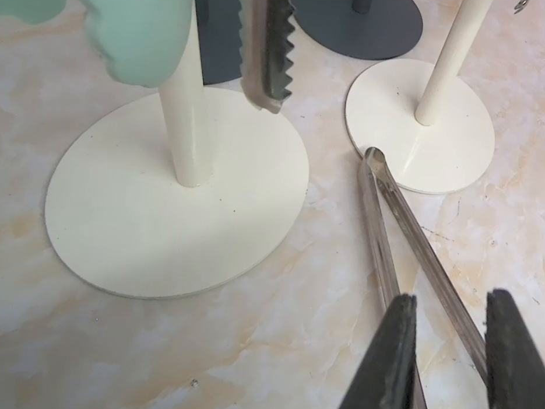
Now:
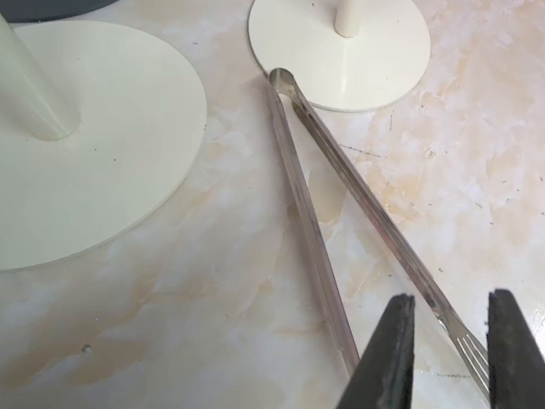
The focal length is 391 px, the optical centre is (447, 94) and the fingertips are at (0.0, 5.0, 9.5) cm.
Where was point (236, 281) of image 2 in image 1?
[320, 340]
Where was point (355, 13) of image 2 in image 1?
[436, 104]
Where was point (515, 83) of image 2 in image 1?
out of view
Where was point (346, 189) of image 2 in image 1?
[419, 266]
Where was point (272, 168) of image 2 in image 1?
[357, 237]
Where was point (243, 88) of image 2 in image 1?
[337, 161]
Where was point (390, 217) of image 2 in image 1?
[460, 297]
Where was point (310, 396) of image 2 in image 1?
out of view
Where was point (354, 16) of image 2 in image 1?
[434, 106]
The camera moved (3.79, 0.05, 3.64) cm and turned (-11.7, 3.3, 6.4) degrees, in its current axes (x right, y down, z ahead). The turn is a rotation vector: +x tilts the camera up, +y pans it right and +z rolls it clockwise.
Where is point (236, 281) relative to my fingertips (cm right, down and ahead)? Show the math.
Match in image 1: (320, 340)
Lens distortion: small
With the camera's turn undone = (320, 340) rotated by (11.7, -3.3, -6.4) degrees = (331, 255)
Shift in x = 331 - 236 = 95 px
Pixels from centre = 331 - 447 = -116 px
Depth = (focal length * move right - pixels from centre * move ahead) / shift = (391 * 3.79 - (-116) * 3.64) / 95 = (1481.89 - (-422.24)) / 95 = 1904.13 / 95 = 20.0 cm
Right of the camera ~ -10.8 cm
Down from the camera ~ 9.0 cm
From the fingertips = (right, down, depth) - fingertips = (-10.8, 9.0, 20.0) - (0.0, 5.0, 9.5) = (-10.8, 4.0, 10.5) cm
Between the fingers? no
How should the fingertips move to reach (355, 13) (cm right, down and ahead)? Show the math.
Match in image 1: (436, 104)
Lens distortion: small
With the camera's turn undone = (436, 104) rotated by (11.7, -3.3, -6.4) degrees = (410, 26)
Shift in x = 410 - 355 = 55 px
Pixels from centre = 410 - 447 = -37 px
Depth = (focal length * move right - pixels from centre * move ahead) / shift = (391 * 3.79 - (-37) * 3.64) / 55 = (1481.89 - (-134.68)) / 55 = 1616.57 / 55 = 29.4 cm
Right of the camera ~ -7.0 cm
Down from the camera ~ -5.8 cm
From the fingertips = (right, down, depth) - fingertips = (-7.0, -5.8, 29.4) - (0.0, 5.0, 9.5) = (-7.0, -10.8, 19.9) cm
Between the fingers? no
